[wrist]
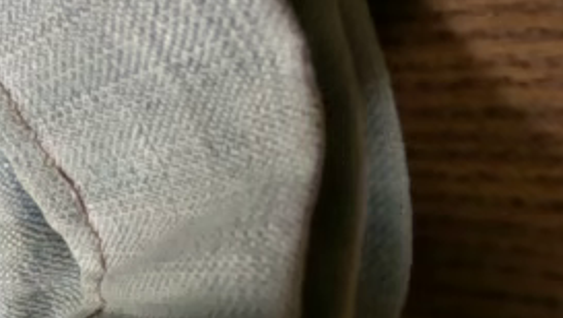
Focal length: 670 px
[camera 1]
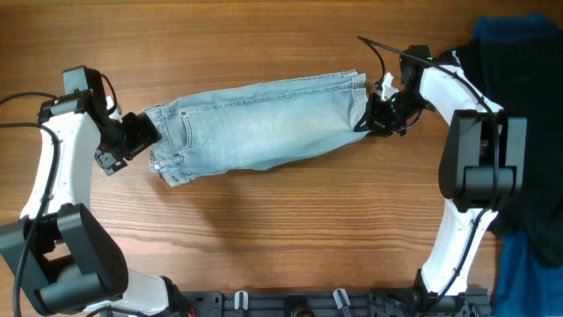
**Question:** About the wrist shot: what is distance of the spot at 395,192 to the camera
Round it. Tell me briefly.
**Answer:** Somewhere near 0.06 m.

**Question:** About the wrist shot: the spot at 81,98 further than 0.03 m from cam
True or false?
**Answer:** true

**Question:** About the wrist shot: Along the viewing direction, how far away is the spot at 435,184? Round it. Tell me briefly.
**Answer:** Roughly 0.07 m.

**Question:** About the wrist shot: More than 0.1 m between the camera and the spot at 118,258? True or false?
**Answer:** false

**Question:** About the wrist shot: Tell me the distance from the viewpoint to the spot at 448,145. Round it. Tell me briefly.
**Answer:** Close to 0.06 m.

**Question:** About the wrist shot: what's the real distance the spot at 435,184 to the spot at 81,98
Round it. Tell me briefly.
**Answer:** They're about 0.04 m apart.

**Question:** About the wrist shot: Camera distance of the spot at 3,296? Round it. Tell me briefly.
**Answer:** Around 0.09 m.

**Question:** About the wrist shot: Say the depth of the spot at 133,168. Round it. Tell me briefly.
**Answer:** The depth is 0.07 m.

